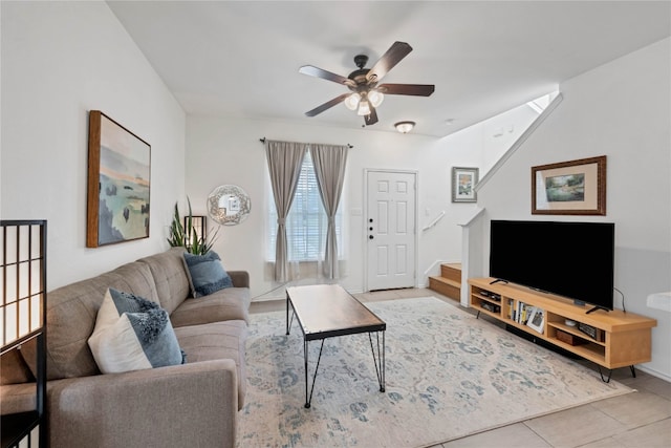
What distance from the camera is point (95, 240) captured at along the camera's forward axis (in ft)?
5.69

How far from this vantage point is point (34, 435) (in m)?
1.03

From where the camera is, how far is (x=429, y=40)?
2.25 m

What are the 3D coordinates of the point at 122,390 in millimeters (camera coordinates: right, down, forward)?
(-833, 651, 1110)

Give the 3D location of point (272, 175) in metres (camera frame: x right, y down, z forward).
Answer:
(-0.90, -0.69, 4.05)

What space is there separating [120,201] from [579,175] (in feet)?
13.0

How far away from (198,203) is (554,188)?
4.26 meters

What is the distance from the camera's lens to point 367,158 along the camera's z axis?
4.56m

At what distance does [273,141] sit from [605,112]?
3.66 meters

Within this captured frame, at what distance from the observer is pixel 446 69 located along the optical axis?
8.88 ft

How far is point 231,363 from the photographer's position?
127 cm

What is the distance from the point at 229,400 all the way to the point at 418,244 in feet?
13.4

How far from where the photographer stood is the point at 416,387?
2053mm

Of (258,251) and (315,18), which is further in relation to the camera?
(258,251)

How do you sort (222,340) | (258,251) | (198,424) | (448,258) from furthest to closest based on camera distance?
(448,258) → (258,251) → (222,340) → (198,424)

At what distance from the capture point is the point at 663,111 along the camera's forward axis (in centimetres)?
220

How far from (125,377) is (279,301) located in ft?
10.0

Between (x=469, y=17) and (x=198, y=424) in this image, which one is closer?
(x=198, y=424)

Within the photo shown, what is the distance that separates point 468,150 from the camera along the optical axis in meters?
5.15

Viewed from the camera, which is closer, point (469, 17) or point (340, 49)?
point (469, 17)

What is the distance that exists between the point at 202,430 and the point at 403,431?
1.09 m

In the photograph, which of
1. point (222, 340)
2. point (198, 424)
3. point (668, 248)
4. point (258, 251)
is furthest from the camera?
point (258, 251)

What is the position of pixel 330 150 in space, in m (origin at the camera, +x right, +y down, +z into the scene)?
(-0.07, -1.11, 4.29)
